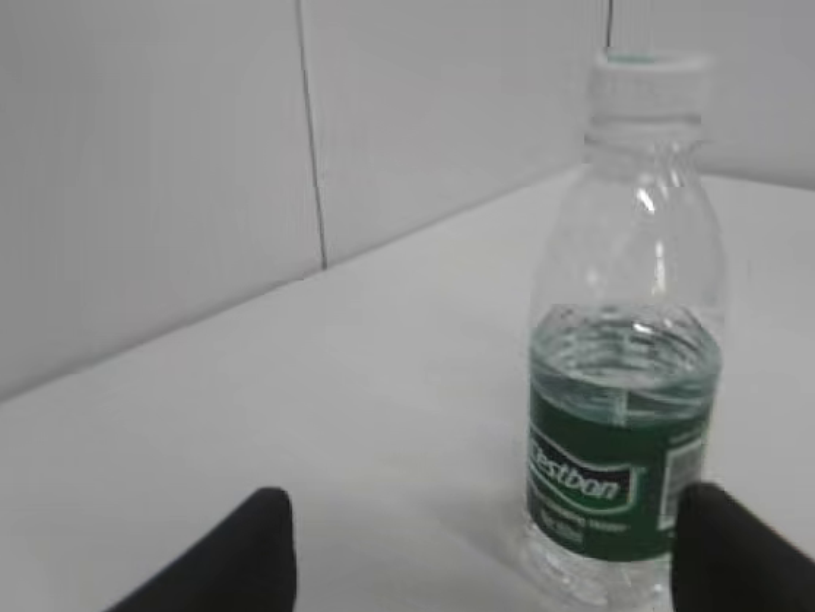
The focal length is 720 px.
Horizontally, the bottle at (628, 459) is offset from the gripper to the right.
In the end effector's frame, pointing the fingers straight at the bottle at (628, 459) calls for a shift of 4.5 cm to the right and 3.9 cm down.
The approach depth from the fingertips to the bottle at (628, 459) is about 8.8 cm.
